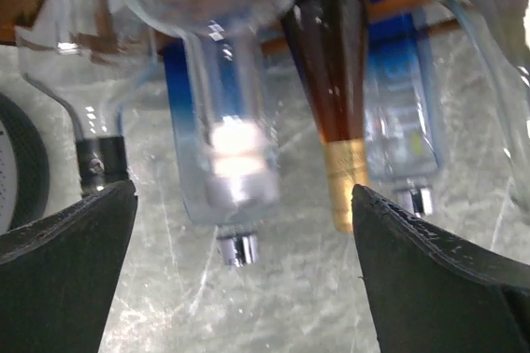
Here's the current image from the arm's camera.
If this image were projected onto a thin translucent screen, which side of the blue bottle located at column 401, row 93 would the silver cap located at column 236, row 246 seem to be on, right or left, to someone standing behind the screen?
right
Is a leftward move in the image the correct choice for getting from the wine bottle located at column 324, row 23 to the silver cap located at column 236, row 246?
yes
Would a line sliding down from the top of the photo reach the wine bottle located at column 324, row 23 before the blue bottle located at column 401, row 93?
yes
